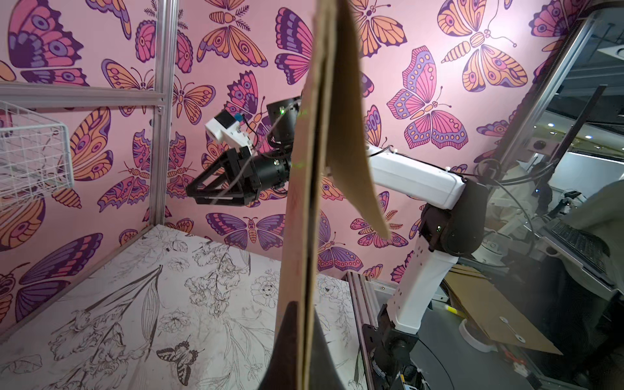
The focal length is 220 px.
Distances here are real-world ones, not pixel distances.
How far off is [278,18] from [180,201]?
0.63m

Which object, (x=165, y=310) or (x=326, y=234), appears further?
(x=326, y=234)

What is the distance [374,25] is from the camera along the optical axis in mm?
581

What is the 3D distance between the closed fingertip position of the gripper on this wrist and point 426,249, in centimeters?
40.7

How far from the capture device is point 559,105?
588 millimetres

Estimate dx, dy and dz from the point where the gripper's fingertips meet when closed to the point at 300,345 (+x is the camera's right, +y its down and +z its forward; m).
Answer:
(-0.001, -0.004, -0.025)

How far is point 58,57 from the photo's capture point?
394 mm

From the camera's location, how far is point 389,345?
19.09 inches

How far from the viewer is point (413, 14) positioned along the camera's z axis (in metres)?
0.57

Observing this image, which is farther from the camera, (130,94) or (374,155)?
(130,94)

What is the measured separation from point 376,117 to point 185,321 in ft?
2.33

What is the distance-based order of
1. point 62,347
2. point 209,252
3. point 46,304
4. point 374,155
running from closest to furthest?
point 374,155 → point 62,347 → point 46,304 → point 209,252

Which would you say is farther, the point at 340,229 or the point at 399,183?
the point at 340,229

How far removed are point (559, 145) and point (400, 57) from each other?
482mm

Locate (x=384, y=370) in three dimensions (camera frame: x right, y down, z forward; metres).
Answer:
(0.196, 0.396, 0.515)

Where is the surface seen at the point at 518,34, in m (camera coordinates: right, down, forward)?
(0.563, -0.378, 0.566)

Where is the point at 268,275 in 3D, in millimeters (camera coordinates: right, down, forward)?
(-107, 255, 706)

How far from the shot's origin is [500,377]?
2.021 ft

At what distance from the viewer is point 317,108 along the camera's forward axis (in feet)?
0.24

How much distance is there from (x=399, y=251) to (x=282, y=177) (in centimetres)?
62.0

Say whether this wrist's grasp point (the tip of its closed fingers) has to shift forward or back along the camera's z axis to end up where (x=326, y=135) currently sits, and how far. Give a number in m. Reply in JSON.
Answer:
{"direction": "back", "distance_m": 0.021}

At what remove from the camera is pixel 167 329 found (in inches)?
19.02

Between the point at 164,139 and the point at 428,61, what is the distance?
80.2 centimetres

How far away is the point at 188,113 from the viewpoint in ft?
2.24

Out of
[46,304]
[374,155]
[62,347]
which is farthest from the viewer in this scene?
[46,304]

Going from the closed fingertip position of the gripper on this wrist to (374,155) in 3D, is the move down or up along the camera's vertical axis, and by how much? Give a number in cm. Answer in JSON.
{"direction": "up", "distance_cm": 10.6}

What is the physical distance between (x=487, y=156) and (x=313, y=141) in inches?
32.37
